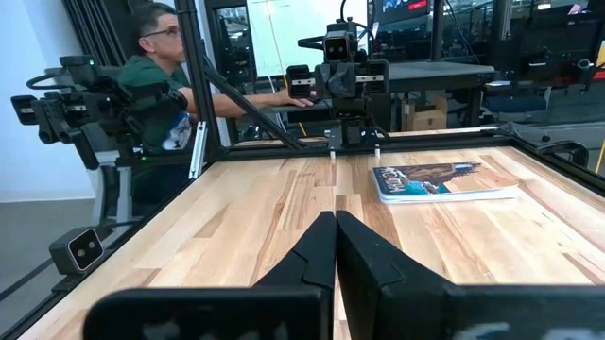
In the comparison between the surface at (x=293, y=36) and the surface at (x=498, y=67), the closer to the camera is the surface at (x=498, y=67).
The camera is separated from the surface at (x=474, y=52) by 3.2 metres.
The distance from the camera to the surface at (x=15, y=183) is 2.5 metres.
